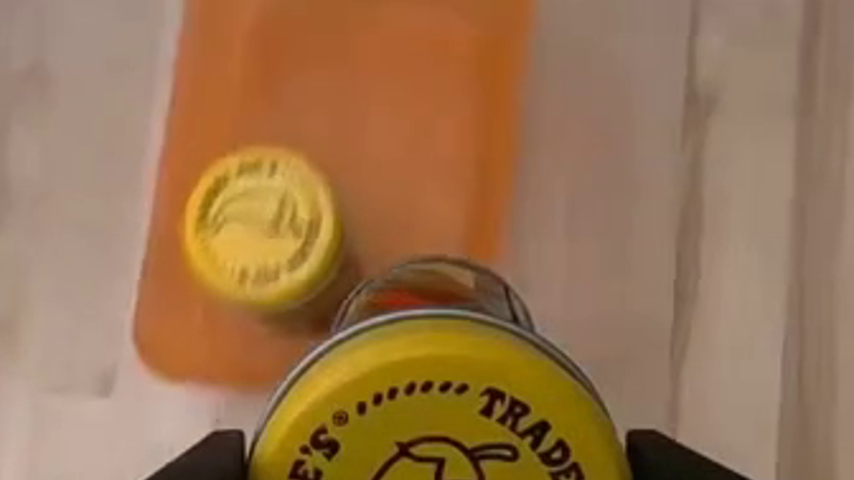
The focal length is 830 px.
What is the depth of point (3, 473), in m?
0.355
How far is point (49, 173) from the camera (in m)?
0.365
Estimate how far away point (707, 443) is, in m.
0.343
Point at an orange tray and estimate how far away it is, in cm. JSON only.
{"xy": [357, 1], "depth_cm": 36.1}
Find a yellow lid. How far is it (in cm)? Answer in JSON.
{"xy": [440, 478], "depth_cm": 9.5}
